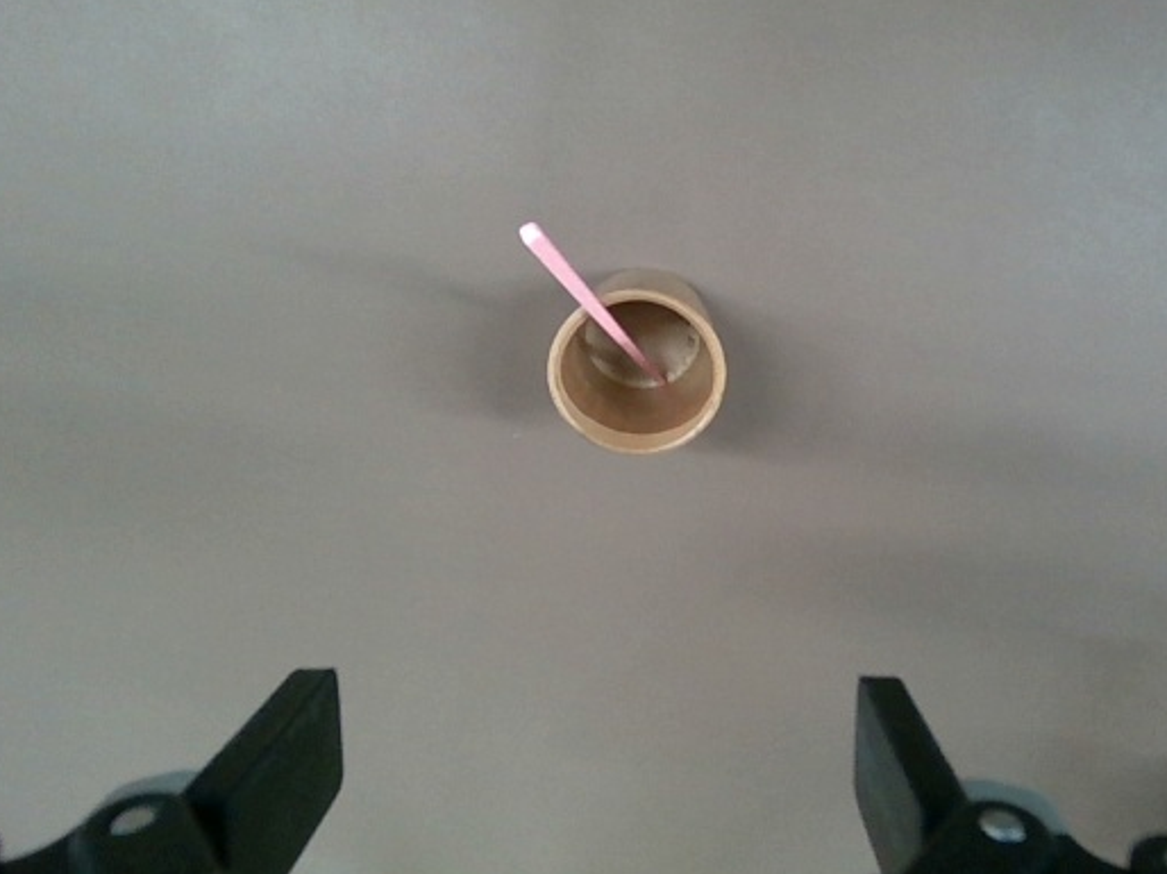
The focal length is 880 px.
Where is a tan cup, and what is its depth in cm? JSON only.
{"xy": [609, 400], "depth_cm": 48.5}
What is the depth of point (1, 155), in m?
0.519
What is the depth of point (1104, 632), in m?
0.576
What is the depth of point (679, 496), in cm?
55.9
